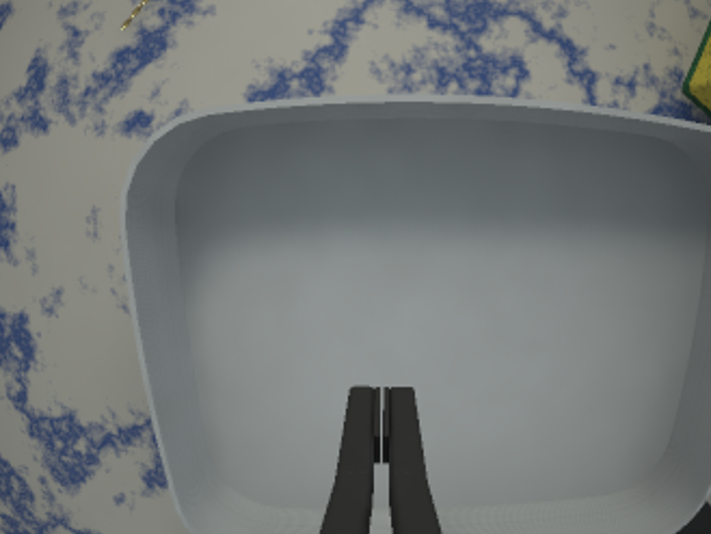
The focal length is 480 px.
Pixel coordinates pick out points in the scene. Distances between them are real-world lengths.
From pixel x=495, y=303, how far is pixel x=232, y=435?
around 15.1 cm
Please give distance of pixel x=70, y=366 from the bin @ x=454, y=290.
around 21.6 cm
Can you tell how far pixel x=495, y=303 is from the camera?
around 21.8 cm
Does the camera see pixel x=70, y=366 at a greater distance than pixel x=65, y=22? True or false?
true
